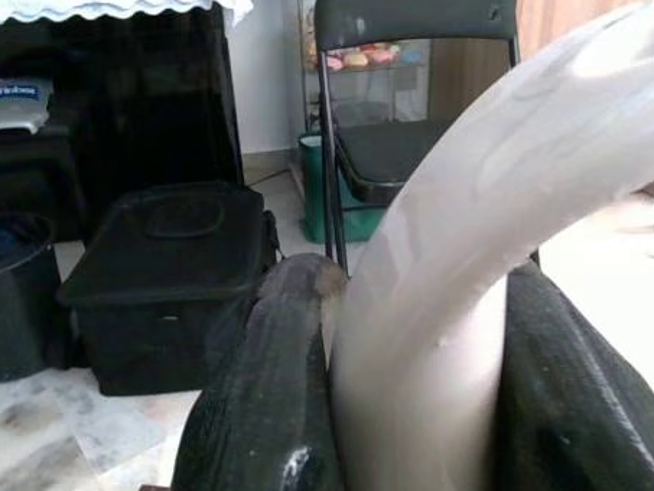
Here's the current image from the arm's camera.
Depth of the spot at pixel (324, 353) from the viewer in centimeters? 7.5
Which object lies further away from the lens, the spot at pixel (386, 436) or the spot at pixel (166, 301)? spot at pixel (166, 301)
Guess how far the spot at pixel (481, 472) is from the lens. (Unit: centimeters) 6.9
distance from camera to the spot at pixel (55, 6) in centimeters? 110.2
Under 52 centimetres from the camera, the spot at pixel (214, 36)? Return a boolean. false
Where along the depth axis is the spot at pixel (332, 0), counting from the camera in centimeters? 112.2
